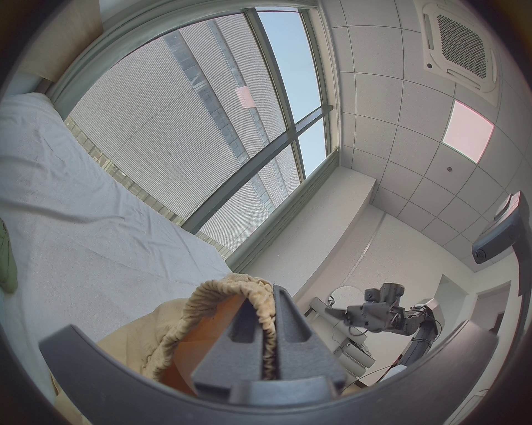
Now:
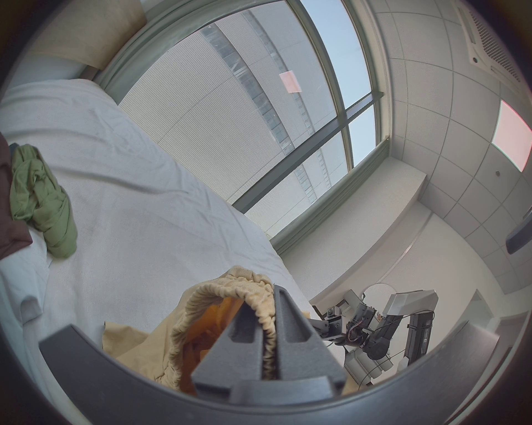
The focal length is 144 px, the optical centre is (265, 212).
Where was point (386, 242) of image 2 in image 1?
[344, 246]
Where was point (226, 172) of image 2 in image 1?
[173, 191]
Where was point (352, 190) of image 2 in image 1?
[305, 201]
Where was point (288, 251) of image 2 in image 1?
[248, 267]
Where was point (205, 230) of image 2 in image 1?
[140, 259]
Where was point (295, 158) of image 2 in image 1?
[244, 174]
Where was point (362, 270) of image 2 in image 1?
[324, 276]
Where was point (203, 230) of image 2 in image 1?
[138, 259]
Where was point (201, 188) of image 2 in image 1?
[143, 211]
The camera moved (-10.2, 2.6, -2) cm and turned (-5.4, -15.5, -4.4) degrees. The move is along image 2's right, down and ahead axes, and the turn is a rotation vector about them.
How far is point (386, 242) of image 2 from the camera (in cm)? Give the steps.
Same point in image 1: (344, 246)
Lens distortion: too large to triangulate
Depth by eye ~ 205.1 cm
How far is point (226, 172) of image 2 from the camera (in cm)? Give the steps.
Same point in image 1: (173, 191)
Lens distortion: too large to triangulate
Depth by eye ~ 128.3 cm
